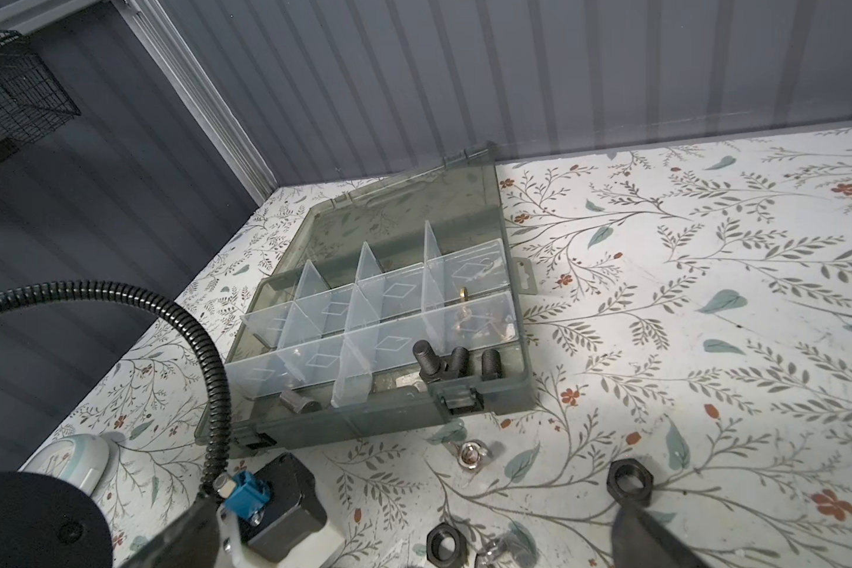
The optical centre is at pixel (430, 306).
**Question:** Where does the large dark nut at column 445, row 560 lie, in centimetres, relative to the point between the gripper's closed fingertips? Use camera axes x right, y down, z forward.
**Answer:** [1.7, 10.0, 15.0]

